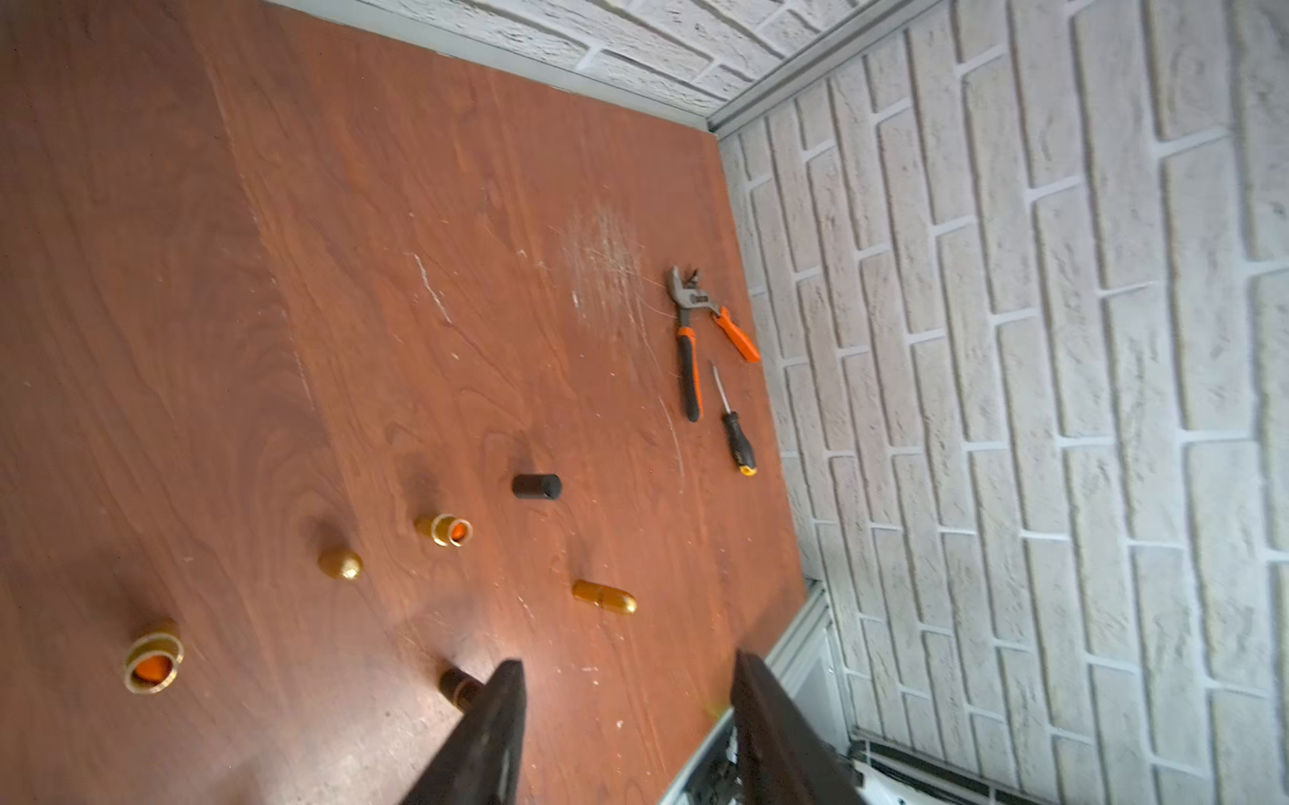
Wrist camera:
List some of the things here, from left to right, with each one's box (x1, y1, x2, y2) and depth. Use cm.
- gold tube: [123, 620, 184, 694]; 21.3 cm
- gold tube: [318, 549, 363, 580]; 27.8 cm
- gold tube: [414, 513, 473, 547]; 30.4 cm
- black cylinder: [439, 667, 483, 712]; 31.9 cm
- black cylinder: [512, 474, 562, 500]; 37.6 cm
- gold tube: [572, 580, 638, 614]; 39.2 cm
- orange handled pliers: [669, 266, 761, 422]; 57.0 cm
- black yellow screwdriver: [711, 362, 757, 476]; 62.7 cm

